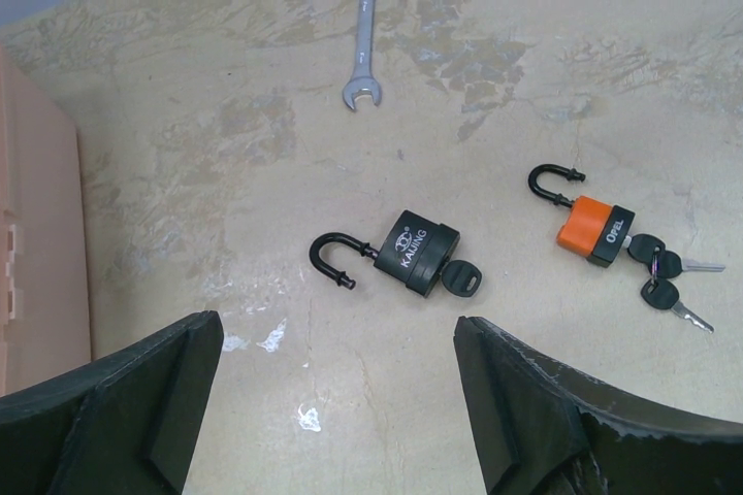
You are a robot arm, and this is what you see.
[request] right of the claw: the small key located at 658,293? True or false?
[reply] True.
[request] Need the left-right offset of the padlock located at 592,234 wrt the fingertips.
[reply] Probably 18.1 centimeters right.
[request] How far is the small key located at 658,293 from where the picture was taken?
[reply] About 32.5 centimeters from the camera.
